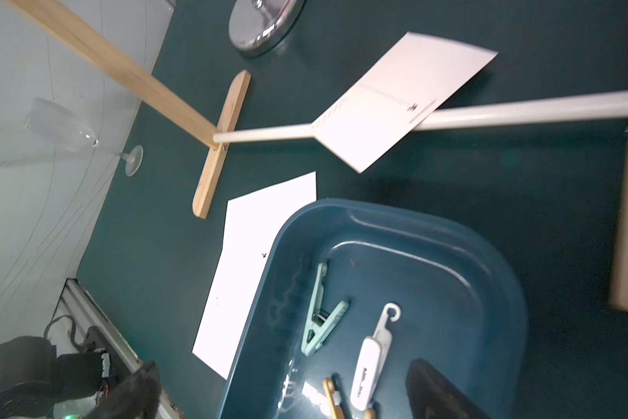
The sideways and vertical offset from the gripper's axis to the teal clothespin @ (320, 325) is 3.5 cm to the right and 9.5 cm down.
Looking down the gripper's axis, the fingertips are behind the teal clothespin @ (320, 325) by 11.7 cm.
